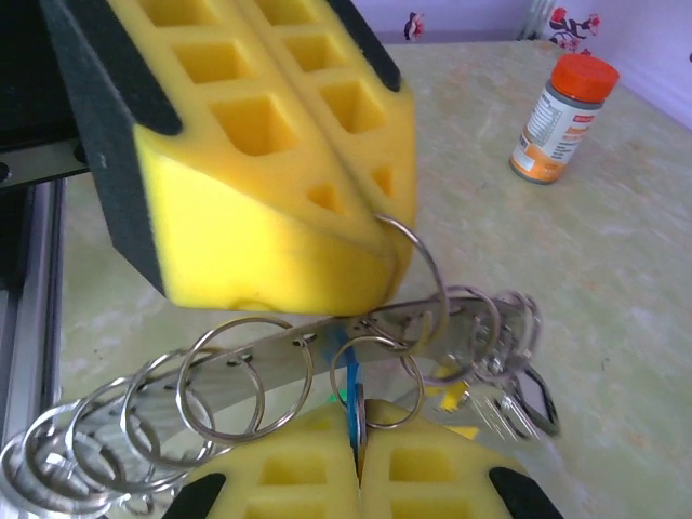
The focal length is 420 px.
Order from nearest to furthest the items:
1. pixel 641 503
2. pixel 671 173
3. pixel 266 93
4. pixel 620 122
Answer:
pixel 266 93
pixel 641 503
pixel 671 173
pixel 620 122

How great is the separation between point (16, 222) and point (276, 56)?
32.0 centimetres

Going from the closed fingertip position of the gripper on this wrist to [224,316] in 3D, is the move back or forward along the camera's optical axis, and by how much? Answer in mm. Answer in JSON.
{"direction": "forward", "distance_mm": 184}

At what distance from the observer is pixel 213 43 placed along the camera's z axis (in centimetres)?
6.3

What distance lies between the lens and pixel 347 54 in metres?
0.076

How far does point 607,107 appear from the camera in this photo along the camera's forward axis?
1.828 feet

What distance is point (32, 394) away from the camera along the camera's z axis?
231 millimetres

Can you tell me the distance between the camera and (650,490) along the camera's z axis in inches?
9.37

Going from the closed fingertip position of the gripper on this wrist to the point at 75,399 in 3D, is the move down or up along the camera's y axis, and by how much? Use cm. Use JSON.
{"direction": "down", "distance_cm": 4.0}

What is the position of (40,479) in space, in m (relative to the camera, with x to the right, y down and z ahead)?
(-0.072, 0.051, 0.097)

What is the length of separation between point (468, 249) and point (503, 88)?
31.9 centimetres

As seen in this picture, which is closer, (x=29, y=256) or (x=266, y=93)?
(x=266, y=93)

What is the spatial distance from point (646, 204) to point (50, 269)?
52.8cm

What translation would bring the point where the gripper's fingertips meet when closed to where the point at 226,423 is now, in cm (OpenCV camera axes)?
(-7.0, 5.4, 13.9)

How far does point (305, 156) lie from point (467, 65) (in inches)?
23.96

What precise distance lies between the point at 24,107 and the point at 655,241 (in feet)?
1.511

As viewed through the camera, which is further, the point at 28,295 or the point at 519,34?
the point at 519,34

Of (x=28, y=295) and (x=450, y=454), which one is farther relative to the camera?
(x=28, y=295)

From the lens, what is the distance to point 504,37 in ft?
2.501

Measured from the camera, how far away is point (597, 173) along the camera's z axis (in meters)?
0.447

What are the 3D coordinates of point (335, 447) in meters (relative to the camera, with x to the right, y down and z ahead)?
(-0.002, 0.032, 0.071)

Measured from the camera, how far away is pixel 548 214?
1.281 feet

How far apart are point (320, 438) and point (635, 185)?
49.4 centimetres

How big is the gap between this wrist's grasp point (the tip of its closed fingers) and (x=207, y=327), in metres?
0.199

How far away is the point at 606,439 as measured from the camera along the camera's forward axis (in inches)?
10.01

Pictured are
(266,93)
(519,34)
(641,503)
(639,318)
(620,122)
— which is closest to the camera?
(266,93)

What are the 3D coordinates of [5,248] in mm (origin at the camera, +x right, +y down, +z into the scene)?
(-231, -8, 280)
